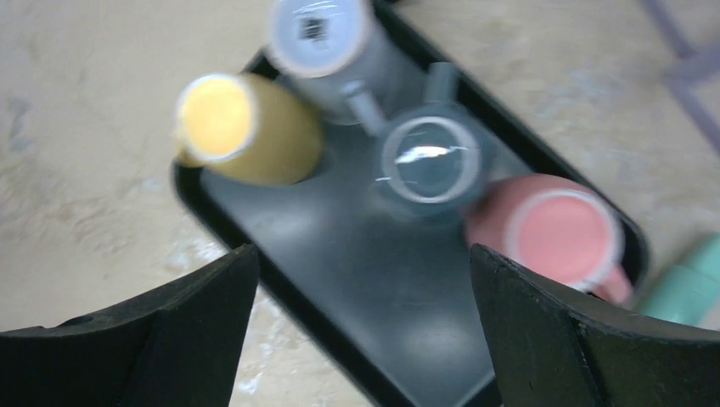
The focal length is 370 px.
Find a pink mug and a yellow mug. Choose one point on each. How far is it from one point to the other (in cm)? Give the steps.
Pink mug: pixel (541, 220), depth ≈ 19.6 cm
Yellow mug: pixel (248, 131), depth ≈ 22.3 cm
Difference across the image ≈ 17.3 cm
Depth difference = 22.3 - 19.6 = 2.7 cm
Total distance = sqrt(difference across the image^2 + depth difference^2) = sqrt(17.3^2 + 2.7^2) = 17.5 cm
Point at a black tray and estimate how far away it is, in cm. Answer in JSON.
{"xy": [358, 303], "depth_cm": 32.1}
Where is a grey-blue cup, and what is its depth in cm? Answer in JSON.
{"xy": [435, 148], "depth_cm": 19.7}
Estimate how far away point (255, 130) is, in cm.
22.3
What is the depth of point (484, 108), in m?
0.28
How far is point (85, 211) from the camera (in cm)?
36.6
